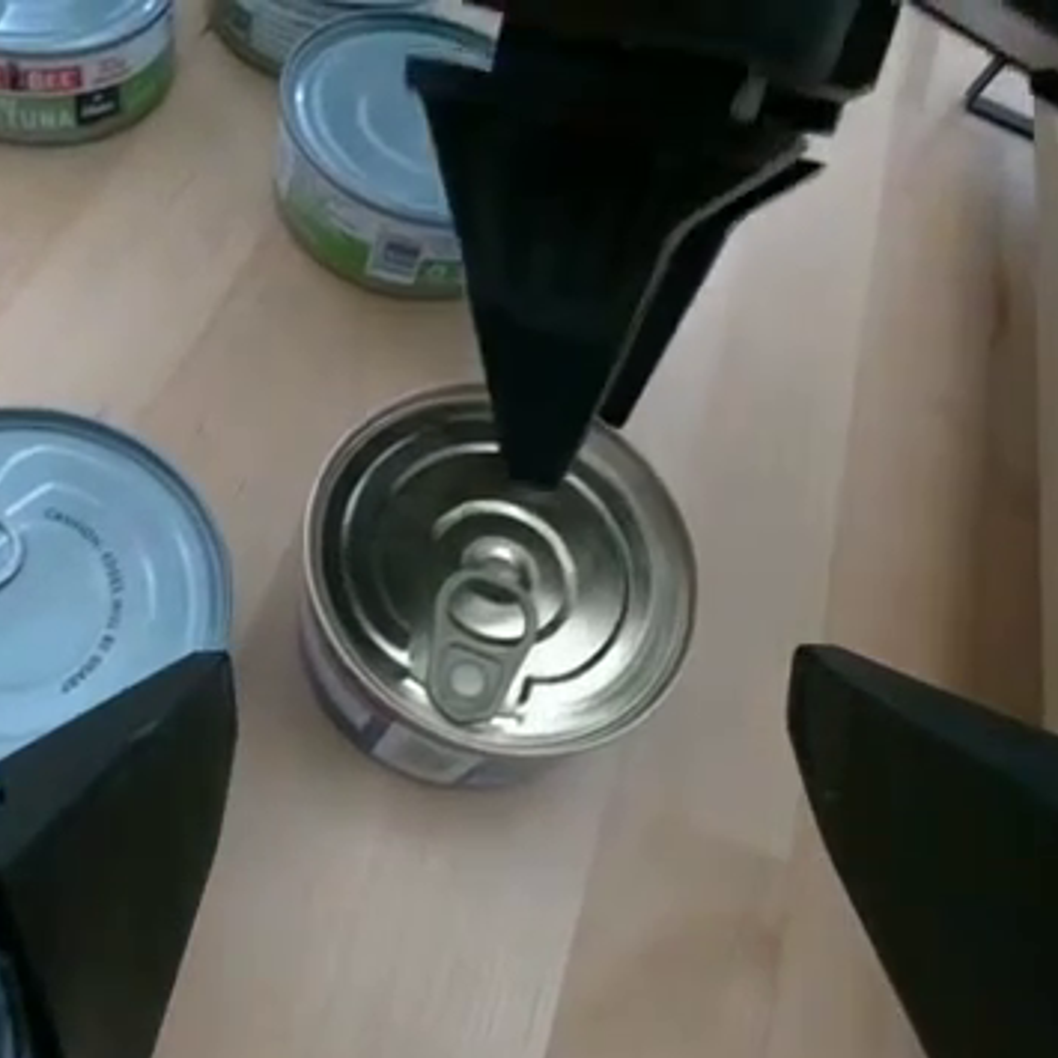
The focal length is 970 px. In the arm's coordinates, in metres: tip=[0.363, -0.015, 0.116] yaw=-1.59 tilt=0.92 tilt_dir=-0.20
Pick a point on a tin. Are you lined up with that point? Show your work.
Tin: at (1, 576)
Going straight down, the gripper lands at: (334, 891)
Offset right in the image ≈ -0.074 m
Offset up in the image ≈ 0.049 m
Image right, in the arm's axes = (cos(yaw), sin(yaw)) = (cos(-1.59), sin(-1.59)) = (-0.019, -1.000)
Image up, in the arm's axes = (-sin(yaw), cos(yaw)) = (1.000, -0.019)
Move = offset right × image right + offset up × image up = -0.074 × (-0.019, -1.000) + 0.049 × (1.000, -0.019) = (0.050, 0.073) m
Goal = tip + move = (0.363, -0.015) + (0.050, 0.073) = (0.413, 0.058) m
Length of the move = √(0.050² + 0.073²) = 0.088 m
Lined up (within 0.02 m)? 0.088 ≥ 0.02, so no
